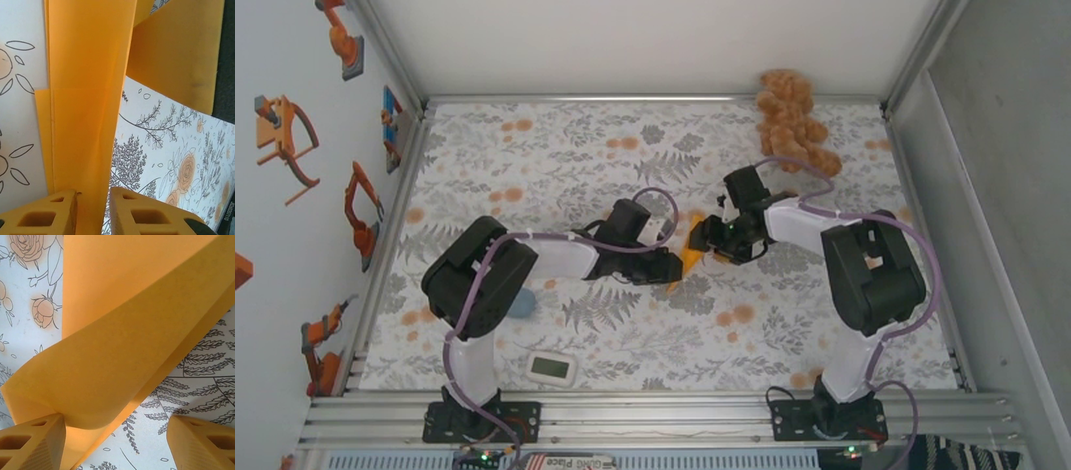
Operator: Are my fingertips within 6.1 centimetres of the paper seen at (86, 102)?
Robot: Yes.
